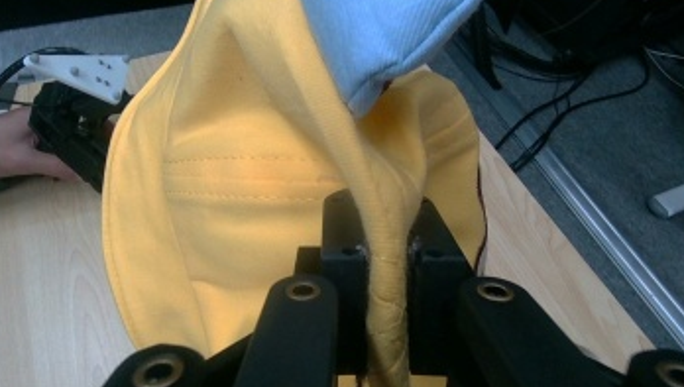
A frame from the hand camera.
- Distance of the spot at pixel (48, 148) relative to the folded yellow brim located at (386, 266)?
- About 41.7 centimetres.
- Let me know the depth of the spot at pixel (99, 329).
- Depth: 36.6 centimetres.
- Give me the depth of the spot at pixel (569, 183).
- The camera is 130.1 centimetres from the spot at pixel (569, 183).
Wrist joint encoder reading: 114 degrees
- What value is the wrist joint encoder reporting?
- The wrist joint encoder reads 114 degrees.
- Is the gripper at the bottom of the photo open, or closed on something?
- It is closed on a fold of fabric.
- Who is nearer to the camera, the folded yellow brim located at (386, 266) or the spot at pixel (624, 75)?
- It's the folded yellow brim located at (386, 266).
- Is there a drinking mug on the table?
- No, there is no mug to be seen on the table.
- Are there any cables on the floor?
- Yes, there are dark cables on the floor.
